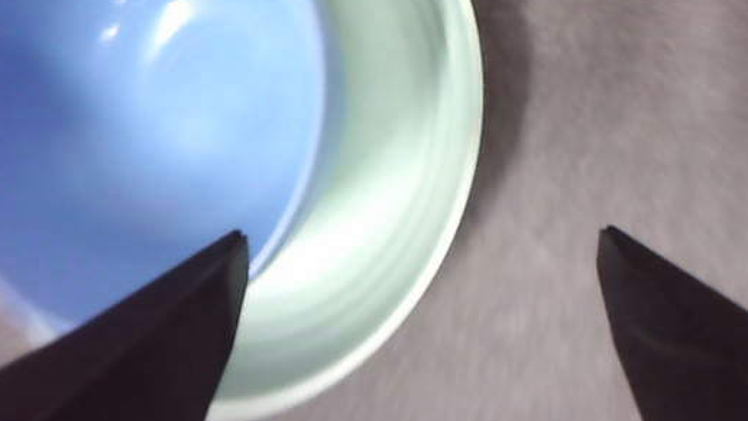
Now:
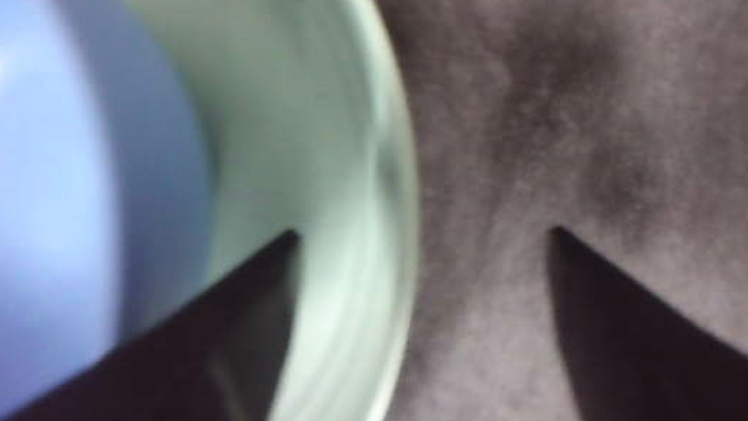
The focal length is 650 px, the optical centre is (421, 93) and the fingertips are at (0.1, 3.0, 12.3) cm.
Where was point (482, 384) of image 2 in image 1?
[517, 223]
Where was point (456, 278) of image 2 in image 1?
[498, 152]
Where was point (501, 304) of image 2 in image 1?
[528, 168]
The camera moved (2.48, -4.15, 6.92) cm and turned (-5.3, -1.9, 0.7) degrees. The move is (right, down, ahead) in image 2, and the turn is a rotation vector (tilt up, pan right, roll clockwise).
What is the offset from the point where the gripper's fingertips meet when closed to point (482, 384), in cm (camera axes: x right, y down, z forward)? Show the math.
Same point in image 1: (517, 223)
Lens distortion: small
With the camera's turn undone = (517, 223) rotated by (5.3, 1.9, -0.7) degrees = (539, 161)
Shift in y = 161 - 384 = -223 px
Pixels from centre = 161 - 93 = 68 px
Depth = (focal length * move down - pixels from centre * move ahead) / shift = (650 * (-4.15) - 68 * 6.92) / (-223) = (-2697.5 - 470.56) / (-223) = -3168.06 / (-223) = 14.2 cm
Right of the camera = (x - centre x) * depth / focal length = (482 - 421) * 14.2 / 650 = 1.3 cm
Down from the camera = (y - centre y) * depth / focal length = (384 - 93) * 14.2 / 650 = 6.4 cm
From the fingertips = (right, down, depth) - fingertips = (1.3, 6.4, 14.2) - (0.1, 3.0, 12.3) = (1.2, 3.4, 1.9) cm
Is that point where the fingertips would close? no
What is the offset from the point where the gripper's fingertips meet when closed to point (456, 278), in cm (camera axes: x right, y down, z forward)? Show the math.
Same point in image 1: (498, 152)
Lens distortion: small
With the camera's turn undone = (498, 152) rotated by (5.3, 1.9, -0.7) degrees = (520, 91)
Shift in y = 91 - 278 = -187 px
Pixels from centre = 91 - 93 = -2 px
Depth = (focal length * move down - pixels from centre * move ahead) / shift = (650 * (-4.15) - (-2) * 6.92) / (-187) = (-2697.5 - (-13.84)) / (-187) = -2683.66 / (-187) = 14.4 cm
Right of the camera = (x - centre x) * depth / focal length = (456 - 421) * 14.4 / 650 = 0.8 cm
Down from the camera = (y - centre y) * depth / focal length = (278 - 93) * 14.4 / 650 = 4.1 cm
From the fingertips = (right, down, depth) - fingertips = (0.8, 4.1, 14.4) - (0.1, 3.0, 12.3) = (0.7, 1.1, 2.1) cm
Is that point where the fingertips would close? no
